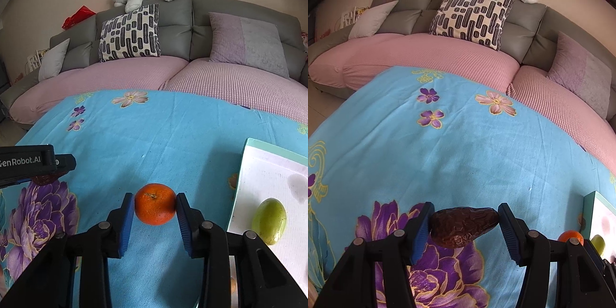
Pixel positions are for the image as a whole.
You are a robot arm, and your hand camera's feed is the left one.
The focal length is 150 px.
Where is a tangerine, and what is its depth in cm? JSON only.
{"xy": [154, 203], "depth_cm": 12.3}
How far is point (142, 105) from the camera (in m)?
0.299
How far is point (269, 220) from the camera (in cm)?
9.6
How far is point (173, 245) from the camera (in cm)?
12.9
